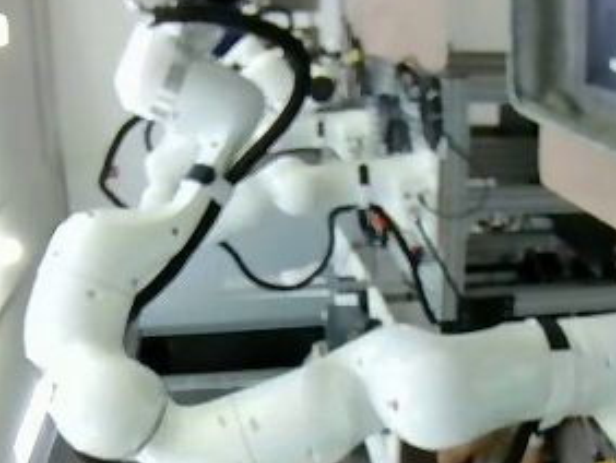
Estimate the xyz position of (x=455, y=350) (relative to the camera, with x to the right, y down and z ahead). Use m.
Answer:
(0.151, 0.120, 0.802)

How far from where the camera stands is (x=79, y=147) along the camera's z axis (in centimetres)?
581.7

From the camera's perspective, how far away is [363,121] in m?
2.339

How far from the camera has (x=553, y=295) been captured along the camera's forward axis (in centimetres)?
203.9

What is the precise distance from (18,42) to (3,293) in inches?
72.57

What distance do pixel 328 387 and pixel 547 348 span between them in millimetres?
240

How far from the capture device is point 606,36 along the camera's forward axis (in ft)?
2.500

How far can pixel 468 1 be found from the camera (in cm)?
215.5

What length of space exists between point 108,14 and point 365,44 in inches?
149.71

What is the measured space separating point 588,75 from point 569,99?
1.50 inches

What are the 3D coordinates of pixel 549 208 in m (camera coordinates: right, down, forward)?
(0.595, -0.064, 1.917)

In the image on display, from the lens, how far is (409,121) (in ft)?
6.597

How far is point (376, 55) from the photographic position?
2297 mm

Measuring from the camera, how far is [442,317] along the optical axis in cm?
202.3

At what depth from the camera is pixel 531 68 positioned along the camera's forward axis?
0.844 metres

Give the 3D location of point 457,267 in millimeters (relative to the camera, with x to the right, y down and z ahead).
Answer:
(363, 84, 1917)
